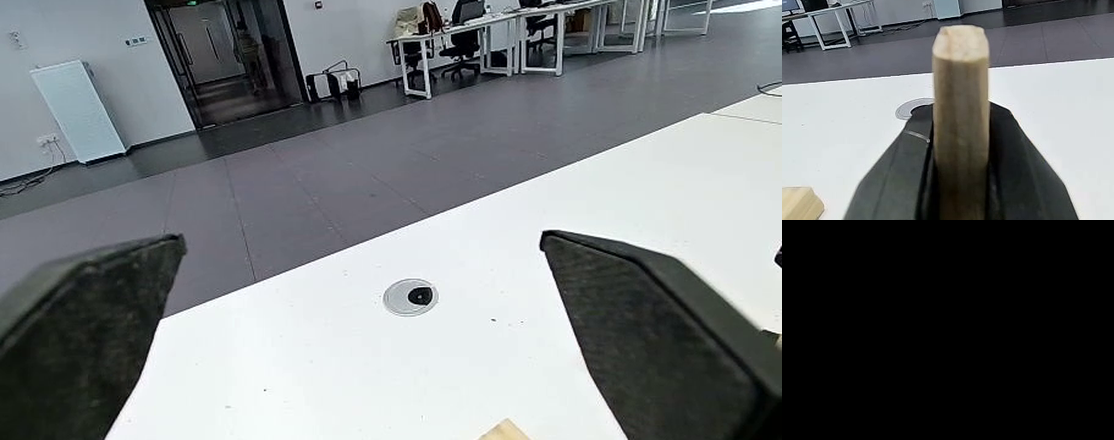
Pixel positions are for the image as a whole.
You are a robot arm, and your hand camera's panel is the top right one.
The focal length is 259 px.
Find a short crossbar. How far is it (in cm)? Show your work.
Pixel: (960, 118)
Endpoints: (933, 152), (988, 152)
Span in pixels = 988 - 933 = 55 px
True span: about 1.2 cm
Distance = focal length * true span / span in pixels = 259 * 1.2 / 55 = 5.7 cm
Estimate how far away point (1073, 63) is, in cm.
39.9
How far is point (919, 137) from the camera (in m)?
0.063
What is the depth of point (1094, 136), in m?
0.236
